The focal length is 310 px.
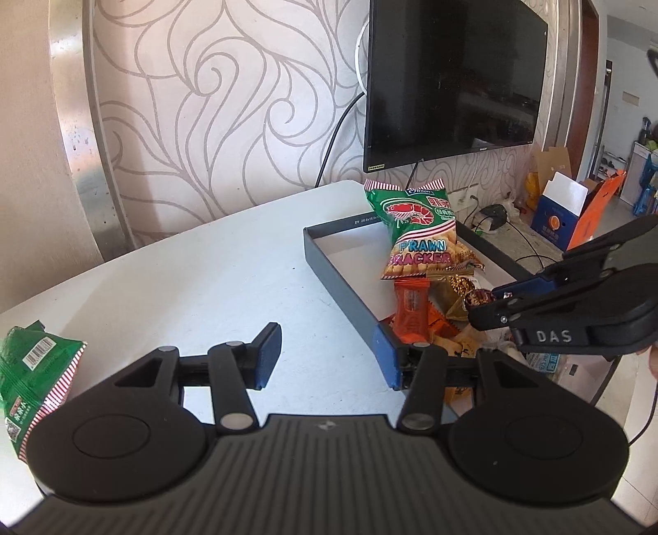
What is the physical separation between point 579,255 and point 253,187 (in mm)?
526

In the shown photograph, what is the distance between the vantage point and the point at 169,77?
1.208 feet

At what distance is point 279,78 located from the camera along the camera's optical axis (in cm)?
47.3

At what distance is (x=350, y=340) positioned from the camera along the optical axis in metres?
0.254

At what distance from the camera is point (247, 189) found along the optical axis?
0.555 m

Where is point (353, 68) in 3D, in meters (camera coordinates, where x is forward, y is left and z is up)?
(0.536, -0.050, 0.383)

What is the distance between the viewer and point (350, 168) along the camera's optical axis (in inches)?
26.24

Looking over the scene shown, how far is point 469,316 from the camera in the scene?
0.190m

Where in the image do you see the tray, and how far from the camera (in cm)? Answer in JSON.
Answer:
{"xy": [341, 280], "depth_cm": 25.4}

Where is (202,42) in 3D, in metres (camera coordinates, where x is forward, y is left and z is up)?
(0.364, 0.198, 0.338)

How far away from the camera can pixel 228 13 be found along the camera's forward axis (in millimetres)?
356

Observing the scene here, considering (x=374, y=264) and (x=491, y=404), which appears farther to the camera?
(x=374, y=264)

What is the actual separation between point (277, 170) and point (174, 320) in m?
0.384

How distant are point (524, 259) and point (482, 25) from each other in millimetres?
793

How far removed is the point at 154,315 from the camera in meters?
0.270

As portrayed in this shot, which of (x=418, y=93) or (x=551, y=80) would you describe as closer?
(x=418, y=93)

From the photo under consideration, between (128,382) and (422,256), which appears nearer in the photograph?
(128,382)

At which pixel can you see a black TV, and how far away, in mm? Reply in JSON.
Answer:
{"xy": [452, 78], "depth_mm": 582}

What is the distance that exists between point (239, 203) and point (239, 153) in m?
0.096
